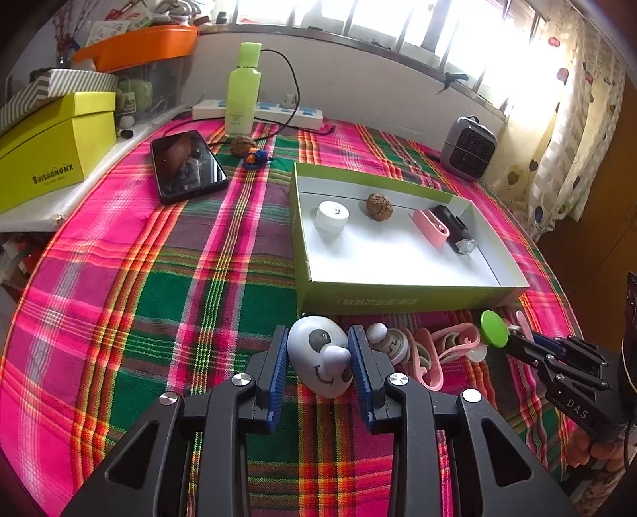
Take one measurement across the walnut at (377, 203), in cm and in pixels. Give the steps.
Real size ≈ 2.9 cm
Edges: (372, 193), (385, 219)
Size in pixels = √((385 - 372)² + (219 - 193)²) = 29 px
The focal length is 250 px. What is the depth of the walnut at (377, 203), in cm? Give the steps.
Depth = focal length · real size / size in pixels = 250 · 2.9 / 29 = 25.0 cm
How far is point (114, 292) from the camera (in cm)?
13.2
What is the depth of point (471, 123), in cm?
36.2
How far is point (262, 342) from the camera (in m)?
0.142
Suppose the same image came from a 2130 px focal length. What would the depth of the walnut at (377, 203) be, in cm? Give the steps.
Depth = focal length · real size / size in pixels = 2130 · 2.9 / 29 = 213.0 cm
